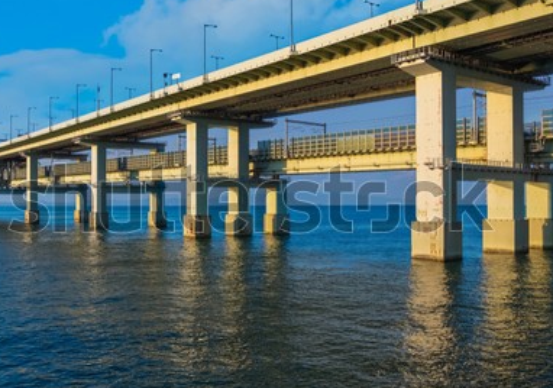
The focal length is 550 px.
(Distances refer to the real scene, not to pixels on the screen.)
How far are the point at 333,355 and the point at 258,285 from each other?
53.2ft

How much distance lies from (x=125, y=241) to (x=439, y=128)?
47812mm

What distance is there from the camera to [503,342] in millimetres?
20302

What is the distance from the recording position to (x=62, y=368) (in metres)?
16.7

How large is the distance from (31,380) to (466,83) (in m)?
42.3

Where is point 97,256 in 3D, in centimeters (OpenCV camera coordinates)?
(-1738, 612, 5296)

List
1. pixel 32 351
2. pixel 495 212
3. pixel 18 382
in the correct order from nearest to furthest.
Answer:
1. pixel 18 382
2. pixel 32 351
3. pixel 495 212

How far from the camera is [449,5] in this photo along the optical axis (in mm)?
37719

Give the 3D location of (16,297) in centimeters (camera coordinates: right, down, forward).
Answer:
(-1437, 572, 2985)

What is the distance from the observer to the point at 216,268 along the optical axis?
4361 centimetres

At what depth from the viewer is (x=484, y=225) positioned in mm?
52340

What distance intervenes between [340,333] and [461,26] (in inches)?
1086

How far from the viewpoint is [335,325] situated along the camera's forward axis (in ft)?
76.1

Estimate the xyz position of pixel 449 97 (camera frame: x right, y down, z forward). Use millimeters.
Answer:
(13297, -7400, 43740)

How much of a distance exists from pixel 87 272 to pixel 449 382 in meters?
31.5

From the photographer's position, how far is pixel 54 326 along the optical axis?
74.4ft

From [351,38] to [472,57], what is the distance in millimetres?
9907

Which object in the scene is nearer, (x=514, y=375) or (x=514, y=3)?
(x=514, y=375)

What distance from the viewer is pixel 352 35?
147 ft

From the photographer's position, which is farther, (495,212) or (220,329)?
(495,212)

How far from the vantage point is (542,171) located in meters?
50.5

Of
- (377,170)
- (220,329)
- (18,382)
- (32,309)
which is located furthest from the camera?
(377,170)

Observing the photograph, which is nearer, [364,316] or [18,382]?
[18,382]
